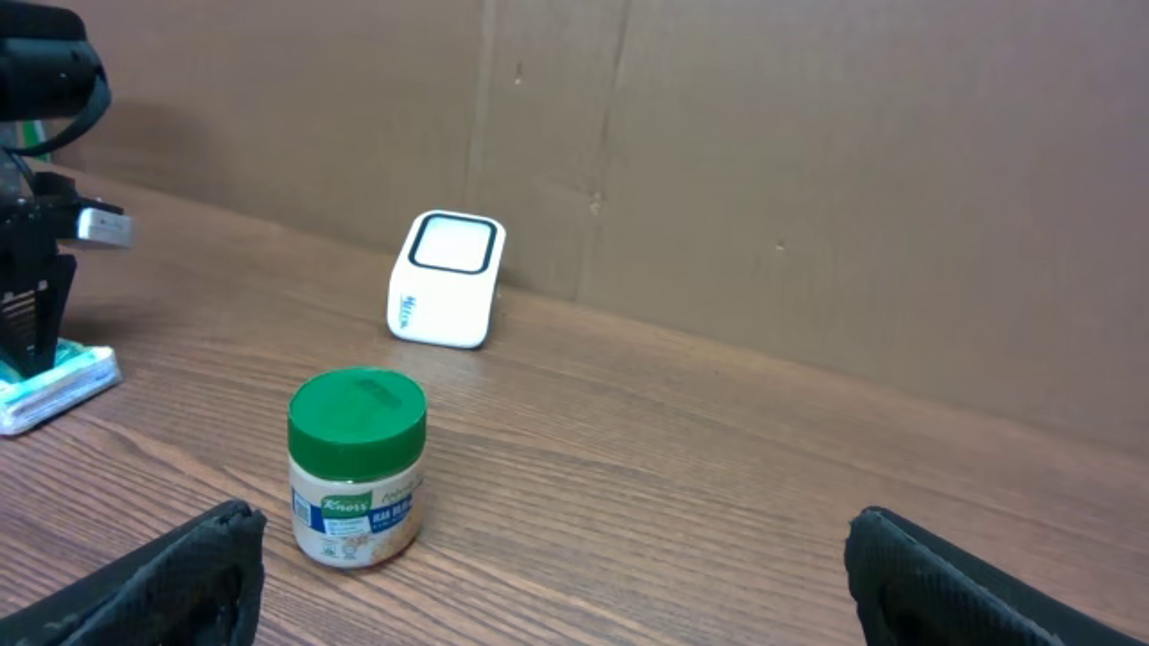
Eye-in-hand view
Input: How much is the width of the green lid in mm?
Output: 59
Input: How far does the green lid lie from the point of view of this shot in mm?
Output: 269
